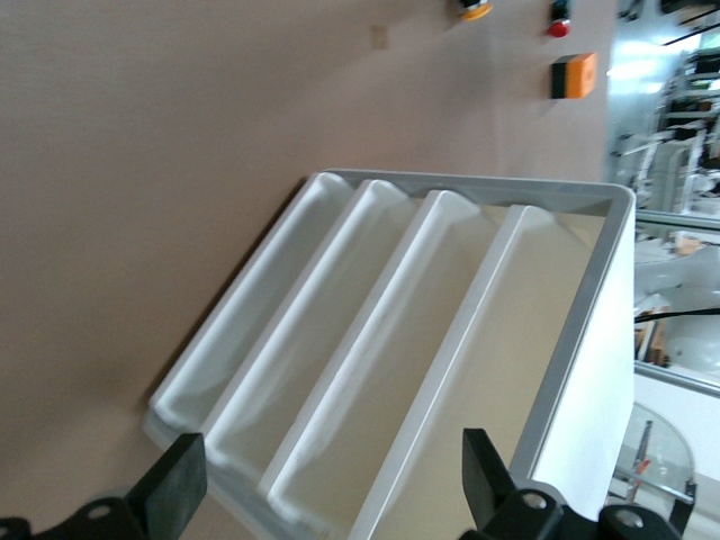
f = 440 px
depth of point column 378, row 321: 12.2 inches.
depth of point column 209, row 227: 14.4 inches.
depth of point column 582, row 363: 9.3 inches.
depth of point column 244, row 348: 14.9 inches.
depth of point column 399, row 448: 9.8 inches.
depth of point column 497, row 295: 11.4 inches.
